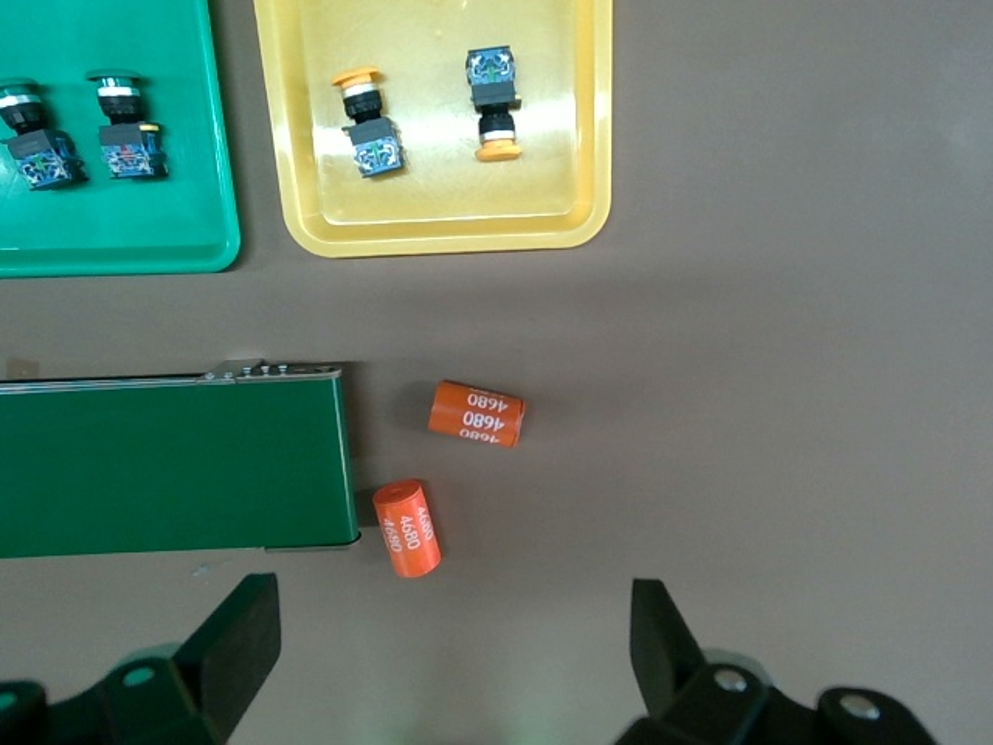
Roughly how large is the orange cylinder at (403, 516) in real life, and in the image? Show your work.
Actual size ≈ 8.7 cm
Opposite edges: (394, 483), (420, 575)
Apparent size = √((420 − 394)² + (575 − 483)²) = 96 px
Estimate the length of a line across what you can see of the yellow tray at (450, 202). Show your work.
Actual size ≈ 26.4 cm
Opposite edges: (273, 128), (610, 128)
Apparent size = 610 − 273 = 337 px
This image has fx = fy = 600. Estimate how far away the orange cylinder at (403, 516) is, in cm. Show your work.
Depth = focal length × actual size ÷ apparent size = 600 × 8.7 ÷ 96 = 54.4 cm
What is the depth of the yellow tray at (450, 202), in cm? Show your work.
Depth = focal length × actual size ÷ apparent size = 600 × 26.4 ÷ 337 = 47.0 cm
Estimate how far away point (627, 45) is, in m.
0.474
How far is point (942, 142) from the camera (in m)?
0.498
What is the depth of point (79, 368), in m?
0.542
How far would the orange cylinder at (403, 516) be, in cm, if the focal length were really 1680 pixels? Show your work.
Depth = focal length × actual size ÷ apparent size = 1680 × 8.7 ÷ 96 = 152.2 cm
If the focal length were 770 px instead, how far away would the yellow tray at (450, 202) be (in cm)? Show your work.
Depth = focal length × actual size ÷ apparent size = 770 × 26.4 ÷ 337 = 60.3 cm
